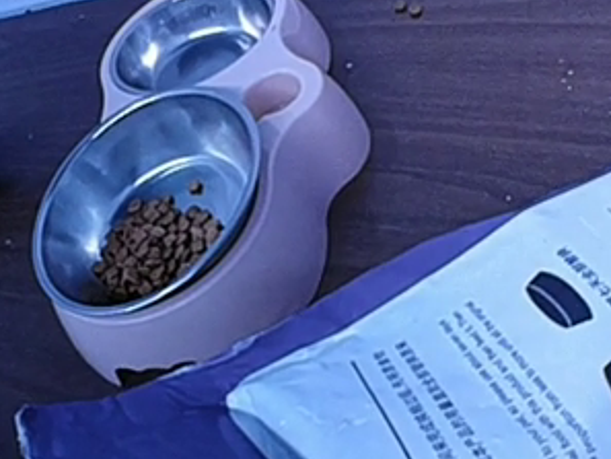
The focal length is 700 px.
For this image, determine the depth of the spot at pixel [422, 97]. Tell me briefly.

The depth is 419 mm.

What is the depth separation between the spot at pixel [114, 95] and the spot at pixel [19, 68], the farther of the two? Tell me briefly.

Looks like 182 mm.

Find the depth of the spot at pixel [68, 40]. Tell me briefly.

About 613 mm.

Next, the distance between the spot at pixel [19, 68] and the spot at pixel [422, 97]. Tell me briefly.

Roughly 399 mm in a straight line.

